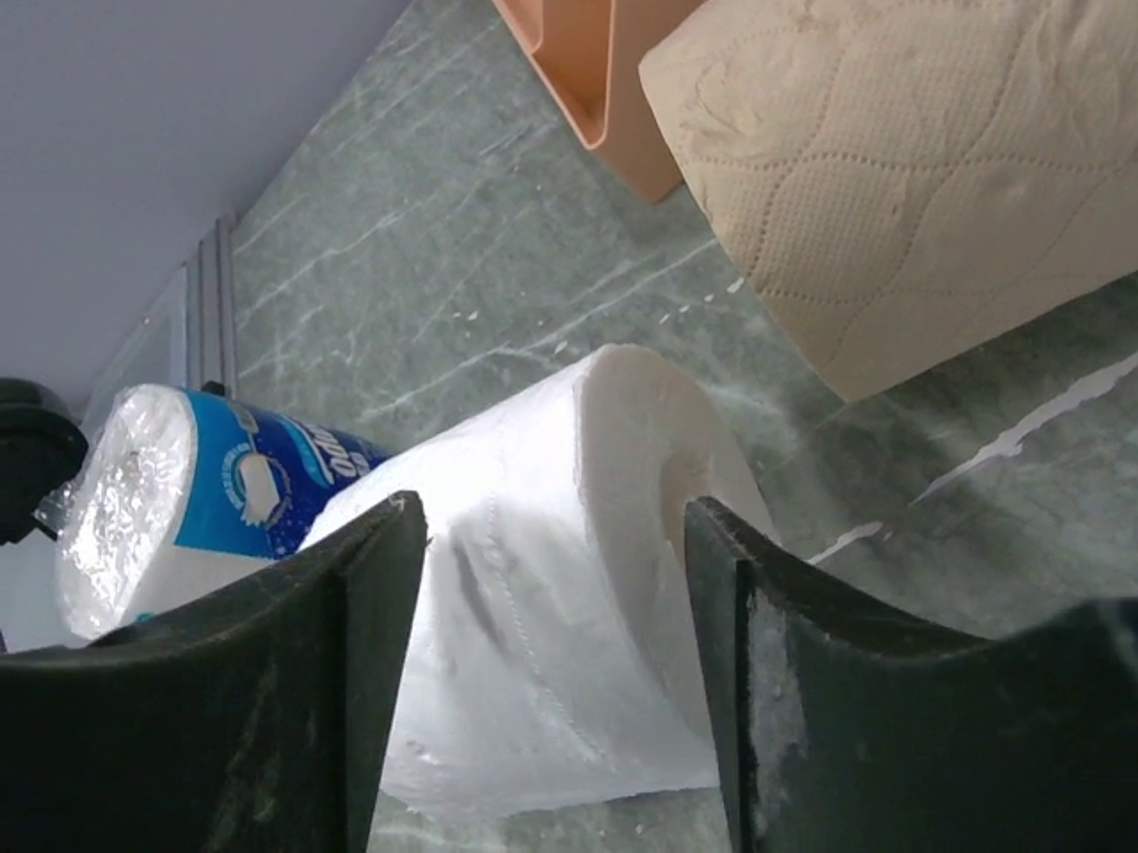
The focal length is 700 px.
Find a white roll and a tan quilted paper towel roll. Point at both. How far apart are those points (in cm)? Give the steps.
White roll: at (552, 693), depth ≈ 14.5 cm
Tan quilted paper towel roll: at (911, 169), depth ≈ 13.1 cm
Offset across the image ≈ 12.5 cm
Depth offset = 14.5 − 13.1 = 1.4 cm
Total distance = √(offset across the image² + depth offset²) = √(12.5² + 1.4²) = 12.6 cm
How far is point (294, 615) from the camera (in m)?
0.08
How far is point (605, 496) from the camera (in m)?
0.14
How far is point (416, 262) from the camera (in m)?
0.40
